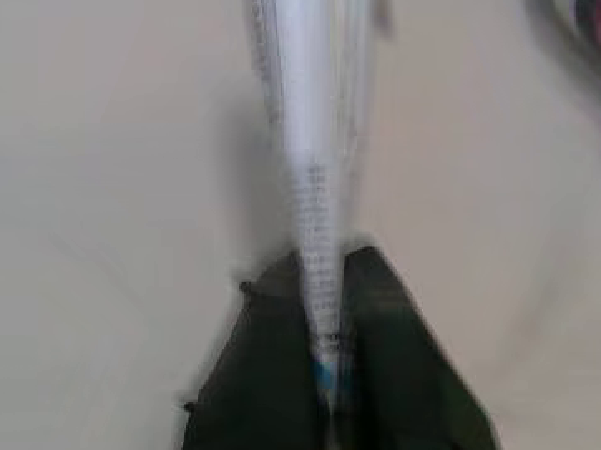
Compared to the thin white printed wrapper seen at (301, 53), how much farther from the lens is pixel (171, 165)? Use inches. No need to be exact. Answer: 5 inches.
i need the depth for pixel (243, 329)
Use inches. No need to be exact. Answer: 3 inches.
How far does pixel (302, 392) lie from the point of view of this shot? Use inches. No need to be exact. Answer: 3 inches.
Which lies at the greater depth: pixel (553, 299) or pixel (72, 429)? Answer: Pixel (553, 299).
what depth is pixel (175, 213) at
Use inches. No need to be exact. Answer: 8 inches.
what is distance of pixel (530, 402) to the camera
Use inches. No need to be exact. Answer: 7 inches.
